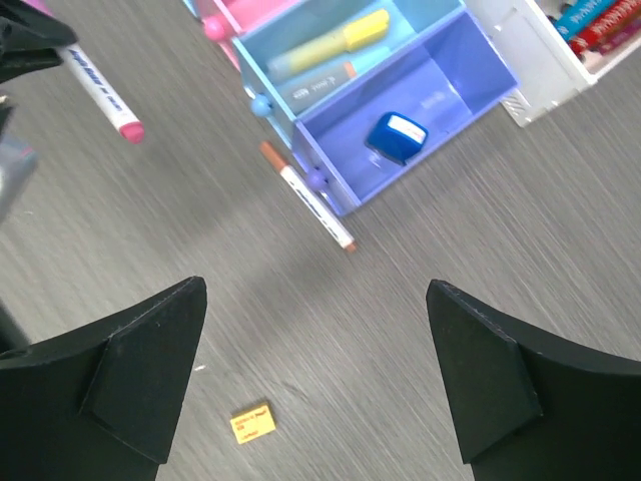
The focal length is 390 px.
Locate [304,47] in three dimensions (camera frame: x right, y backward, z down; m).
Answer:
(-0.015, -0.337, -0.166)

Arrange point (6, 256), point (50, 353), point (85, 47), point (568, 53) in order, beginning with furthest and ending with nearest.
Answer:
point (85, 47) > point (6, 256) > point (568, 53) > point (50, 353)

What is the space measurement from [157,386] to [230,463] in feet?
0.874

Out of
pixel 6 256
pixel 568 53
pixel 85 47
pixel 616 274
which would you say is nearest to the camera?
pixel 568 53

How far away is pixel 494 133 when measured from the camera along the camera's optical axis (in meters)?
0.376

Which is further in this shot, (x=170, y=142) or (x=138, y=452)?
(x=170, y=142)

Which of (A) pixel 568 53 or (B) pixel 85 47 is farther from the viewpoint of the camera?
(B) pixel 85 47

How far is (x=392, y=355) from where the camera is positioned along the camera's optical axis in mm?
348

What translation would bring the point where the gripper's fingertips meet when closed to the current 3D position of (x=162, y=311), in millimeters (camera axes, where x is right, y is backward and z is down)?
(-42, 40, 2)

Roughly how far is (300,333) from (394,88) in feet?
0.789

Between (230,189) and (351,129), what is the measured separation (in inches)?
4.79

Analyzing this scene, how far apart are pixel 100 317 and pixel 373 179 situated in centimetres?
26.2

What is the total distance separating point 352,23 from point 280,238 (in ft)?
0.651

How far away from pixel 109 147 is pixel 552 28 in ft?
1.208

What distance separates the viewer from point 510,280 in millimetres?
365

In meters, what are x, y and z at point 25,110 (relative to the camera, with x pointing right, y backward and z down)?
(-0.255, -0.333, -0.111)

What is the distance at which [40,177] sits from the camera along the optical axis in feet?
1.082

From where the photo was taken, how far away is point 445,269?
359 millimetres

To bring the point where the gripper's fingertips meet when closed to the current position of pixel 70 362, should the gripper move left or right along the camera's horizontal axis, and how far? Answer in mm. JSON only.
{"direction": "left", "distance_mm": 43}

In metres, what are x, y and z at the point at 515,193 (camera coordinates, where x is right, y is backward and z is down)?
(0.185, -0.373, -0.044)

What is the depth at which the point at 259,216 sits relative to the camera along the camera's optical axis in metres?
0.346

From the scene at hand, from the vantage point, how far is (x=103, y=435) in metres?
0.081

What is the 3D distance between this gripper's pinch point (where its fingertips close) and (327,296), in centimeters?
19.9

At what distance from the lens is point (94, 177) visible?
33.5 centimetres

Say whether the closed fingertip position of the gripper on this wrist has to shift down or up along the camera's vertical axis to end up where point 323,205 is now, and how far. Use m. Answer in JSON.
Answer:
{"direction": "up", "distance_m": 0.048}

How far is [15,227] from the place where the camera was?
0.325 meters

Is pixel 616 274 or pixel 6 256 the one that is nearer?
pixel 6 256
